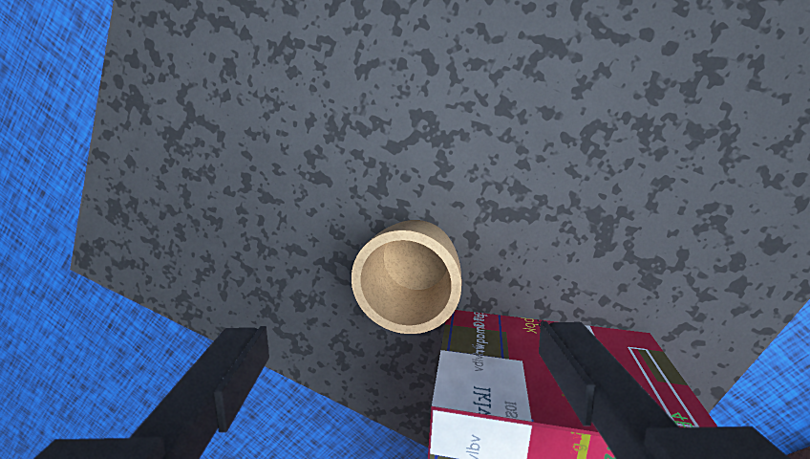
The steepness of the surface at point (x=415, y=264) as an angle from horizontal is 0°.
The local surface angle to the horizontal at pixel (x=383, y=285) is 81°.
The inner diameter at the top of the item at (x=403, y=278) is 3.9 cm.
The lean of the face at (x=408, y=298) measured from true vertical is 10°.
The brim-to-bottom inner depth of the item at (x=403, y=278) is 2.9 cm.
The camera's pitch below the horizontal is 71°.
